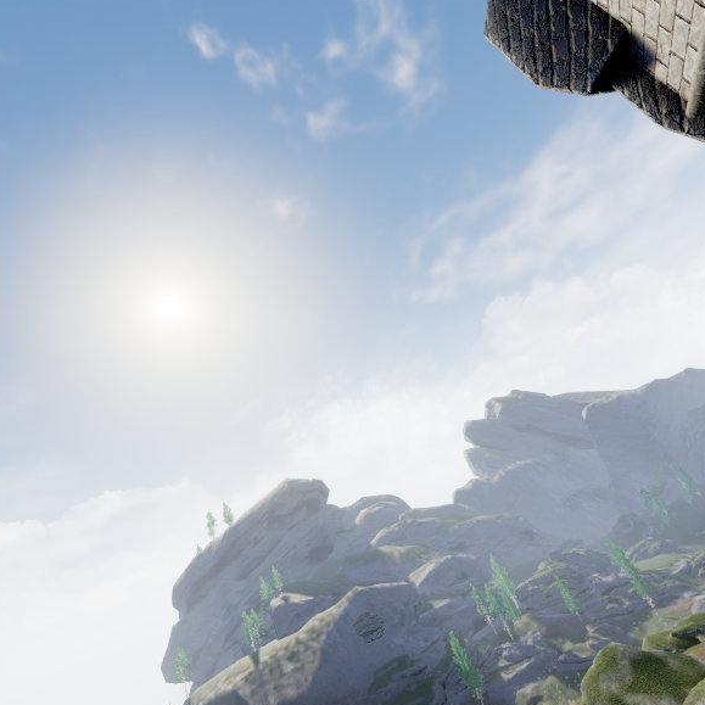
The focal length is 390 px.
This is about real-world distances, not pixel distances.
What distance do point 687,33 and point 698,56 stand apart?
0.21 meters

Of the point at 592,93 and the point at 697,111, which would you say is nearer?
the point at 697,111

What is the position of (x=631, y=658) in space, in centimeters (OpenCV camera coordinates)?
(2196, 2399, 3025)

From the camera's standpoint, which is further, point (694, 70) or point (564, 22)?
point (564, 22)

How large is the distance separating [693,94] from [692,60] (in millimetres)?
250

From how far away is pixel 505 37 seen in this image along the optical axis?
447 centimetres

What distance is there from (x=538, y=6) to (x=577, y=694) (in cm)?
11110

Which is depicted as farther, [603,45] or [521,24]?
[521,24]

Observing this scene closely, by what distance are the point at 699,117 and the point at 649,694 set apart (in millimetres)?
40231

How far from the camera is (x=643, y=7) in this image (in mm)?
3031

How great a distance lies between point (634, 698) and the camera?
27689 mm

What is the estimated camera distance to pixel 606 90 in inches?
152

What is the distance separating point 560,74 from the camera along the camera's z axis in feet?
13.1

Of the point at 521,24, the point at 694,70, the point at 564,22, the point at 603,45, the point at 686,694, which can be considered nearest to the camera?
the point at 694,70

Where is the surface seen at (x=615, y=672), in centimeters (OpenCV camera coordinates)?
(2043, 2479, 2984)

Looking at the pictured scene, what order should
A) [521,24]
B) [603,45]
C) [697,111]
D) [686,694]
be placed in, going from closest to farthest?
[697,111] → [603,45] → [521,24] → [686,694]

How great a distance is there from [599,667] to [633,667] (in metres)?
2.40

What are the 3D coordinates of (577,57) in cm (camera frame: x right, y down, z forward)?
(222, -289, 380)

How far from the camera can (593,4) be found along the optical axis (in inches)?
139

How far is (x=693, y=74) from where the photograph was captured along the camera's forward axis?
9.67 ft

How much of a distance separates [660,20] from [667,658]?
1692 inches

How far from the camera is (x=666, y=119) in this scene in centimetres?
349

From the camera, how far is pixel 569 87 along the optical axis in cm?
396
